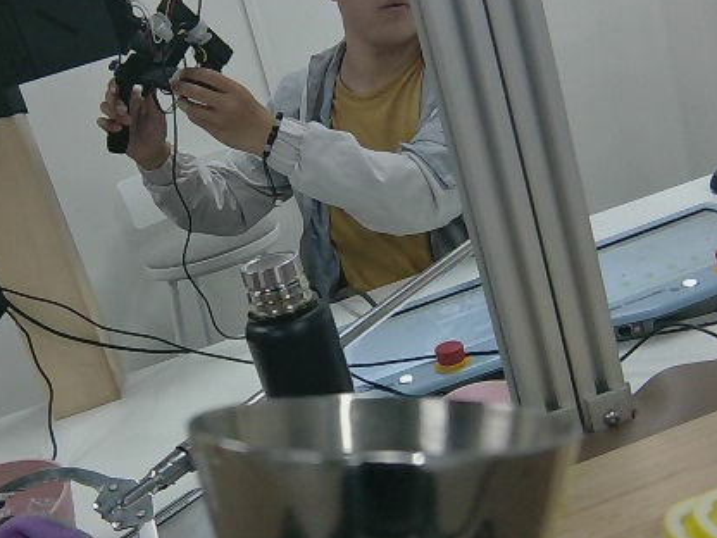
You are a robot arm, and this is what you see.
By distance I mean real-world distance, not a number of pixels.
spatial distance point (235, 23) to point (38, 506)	1.854m
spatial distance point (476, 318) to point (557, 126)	0.488m
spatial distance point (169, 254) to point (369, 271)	0.849m
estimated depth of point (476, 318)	0.912m
